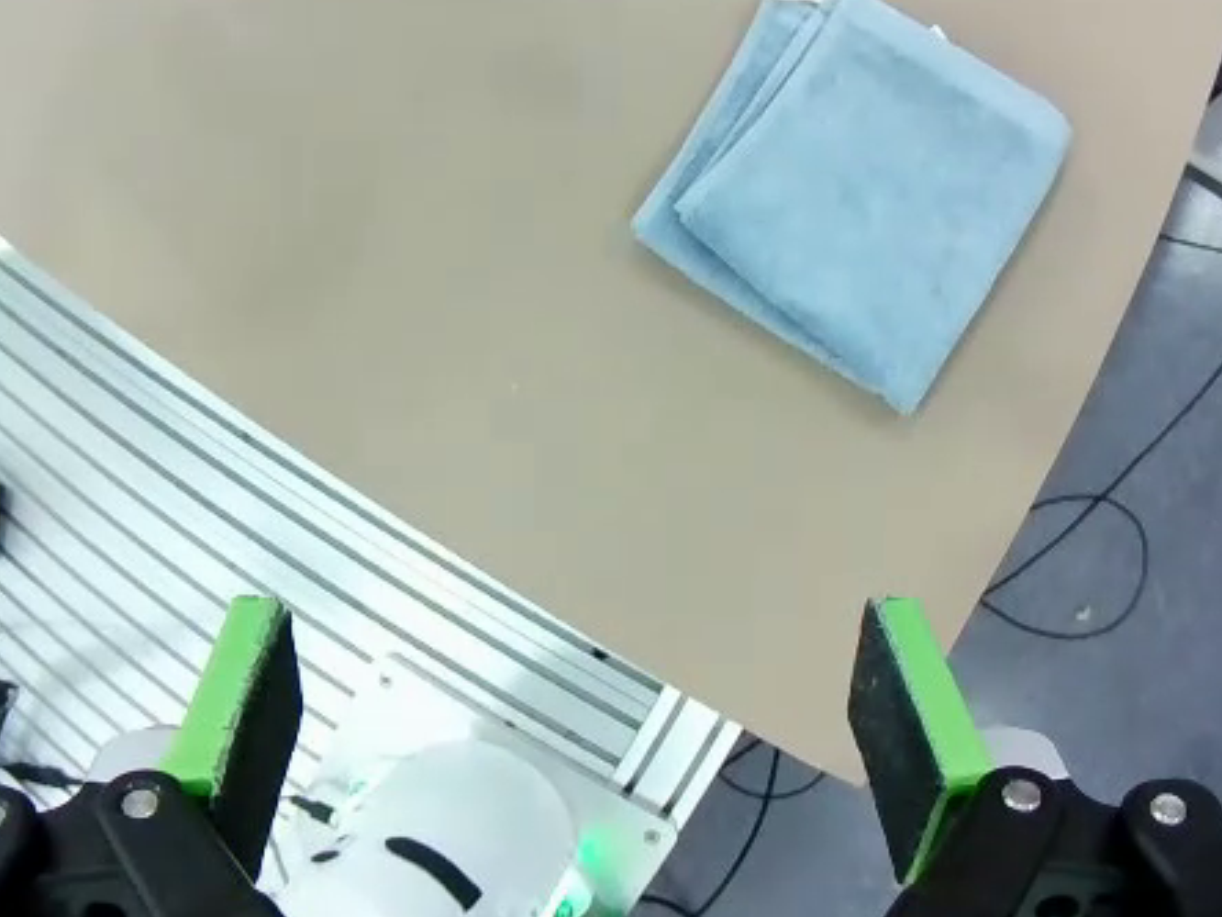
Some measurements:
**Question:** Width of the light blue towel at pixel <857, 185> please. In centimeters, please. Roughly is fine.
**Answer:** 18 centimeters

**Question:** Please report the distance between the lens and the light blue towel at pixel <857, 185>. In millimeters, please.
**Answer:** 503 millimeters

